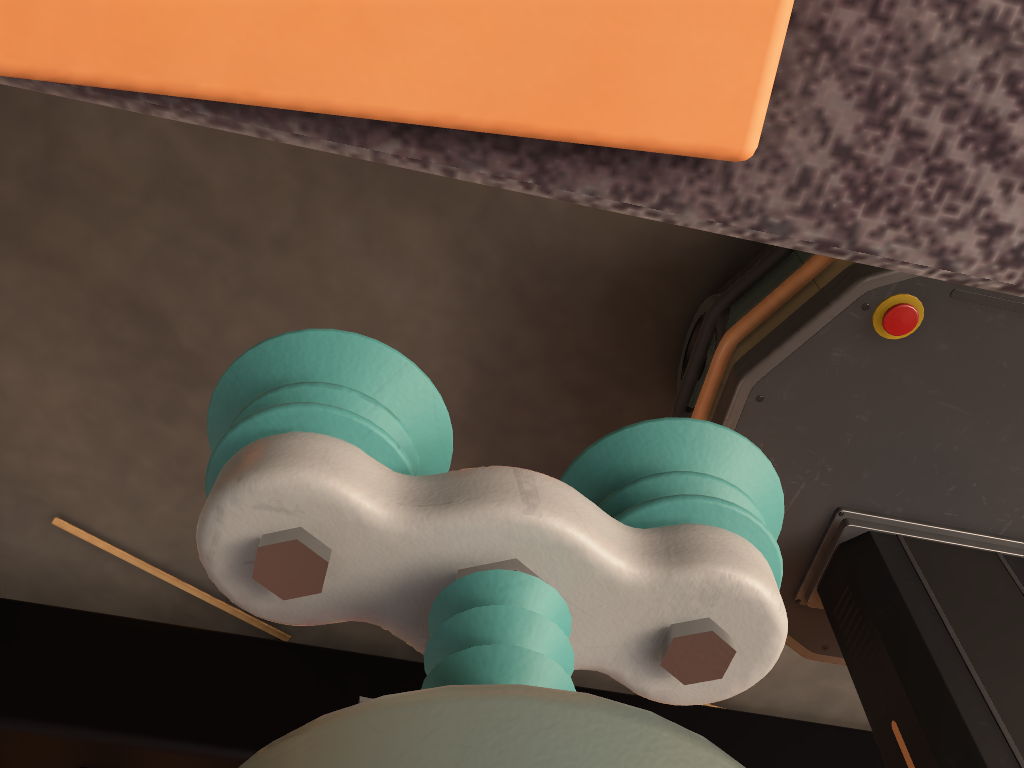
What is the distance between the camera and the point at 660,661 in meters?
0.113

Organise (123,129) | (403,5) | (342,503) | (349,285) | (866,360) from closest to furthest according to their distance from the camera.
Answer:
(342,503)
(403,5)
(866,360)
(123,129)
(349,285)

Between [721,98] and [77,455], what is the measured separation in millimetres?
1226

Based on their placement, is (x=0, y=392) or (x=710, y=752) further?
(x=0, y=392)

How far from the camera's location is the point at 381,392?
4.82 inches

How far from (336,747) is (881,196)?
28.4cm

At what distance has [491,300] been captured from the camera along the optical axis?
1183 mm

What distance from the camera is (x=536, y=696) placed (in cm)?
6.6

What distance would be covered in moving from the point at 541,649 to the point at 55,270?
1210mm

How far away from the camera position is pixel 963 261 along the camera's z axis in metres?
0.315

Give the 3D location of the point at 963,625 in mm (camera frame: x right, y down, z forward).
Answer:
(427, 228, 912)

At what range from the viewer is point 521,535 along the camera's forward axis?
0.107m

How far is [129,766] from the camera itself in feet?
4.030

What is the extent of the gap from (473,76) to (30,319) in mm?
1097

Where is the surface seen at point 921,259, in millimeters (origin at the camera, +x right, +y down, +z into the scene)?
(134, -41, 316)

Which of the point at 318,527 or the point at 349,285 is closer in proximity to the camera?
the point at 318,527

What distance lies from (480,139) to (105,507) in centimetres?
121.4

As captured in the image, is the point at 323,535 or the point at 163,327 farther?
the point at 163,327

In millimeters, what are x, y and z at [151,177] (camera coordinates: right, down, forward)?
(-413, -236, 1104)

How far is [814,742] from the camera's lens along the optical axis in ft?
4.743

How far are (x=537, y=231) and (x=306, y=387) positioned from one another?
3.404ft

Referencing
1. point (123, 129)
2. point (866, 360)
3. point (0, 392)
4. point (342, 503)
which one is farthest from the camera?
point (0, 392)

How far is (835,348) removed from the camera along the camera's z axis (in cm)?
92.8
